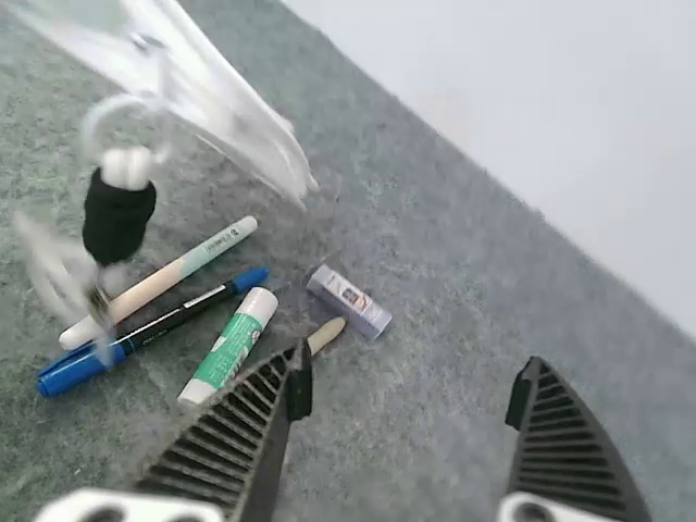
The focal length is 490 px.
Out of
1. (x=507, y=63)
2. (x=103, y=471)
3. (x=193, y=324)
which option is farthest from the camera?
(x=507, y=63)

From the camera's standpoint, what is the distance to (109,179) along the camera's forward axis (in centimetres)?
19.9

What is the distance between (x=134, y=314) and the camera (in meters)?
0.277

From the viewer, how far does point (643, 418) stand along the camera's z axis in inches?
15.06

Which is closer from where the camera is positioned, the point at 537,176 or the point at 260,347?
the point at 260,347

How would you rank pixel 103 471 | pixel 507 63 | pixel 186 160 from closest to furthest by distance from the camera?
pixel 103 471
pixel 186 160
pixel 507 63

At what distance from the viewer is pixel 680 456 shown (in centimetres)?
37.4

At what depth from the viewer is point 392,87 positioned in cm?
50.5

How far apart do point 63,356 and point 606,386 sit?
373 millimetres

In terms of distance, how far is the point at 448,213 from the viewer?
17.12 inches

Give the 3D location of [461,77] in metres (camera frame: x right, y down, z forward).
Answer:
(0.095, -0.172, 0.460)

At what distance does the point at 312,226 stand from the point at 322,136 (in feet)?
0.355

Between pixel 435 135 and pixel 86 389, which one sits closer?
pixel 86 389

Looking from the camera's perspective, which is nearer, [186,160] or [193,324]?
[193,324]

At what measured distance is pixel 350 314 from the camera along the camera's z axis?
321 mm

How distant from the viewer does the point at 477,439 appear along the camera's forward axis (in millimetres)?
308

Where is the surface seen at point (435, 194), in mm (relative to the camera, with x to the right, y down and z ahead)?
(69, -61, 444)

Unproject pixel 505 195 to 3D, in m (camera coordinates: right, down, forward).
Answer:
(0.143, -0.065, 0.482)

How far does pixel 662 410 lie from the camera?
1.298 feet

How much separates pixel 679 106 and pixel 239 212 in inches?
13.27

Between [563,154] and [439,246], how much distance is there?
5.87 inches

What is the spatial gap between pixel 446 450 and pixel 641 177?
28.5 cm

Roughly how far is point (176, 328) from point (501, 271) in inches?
10.37
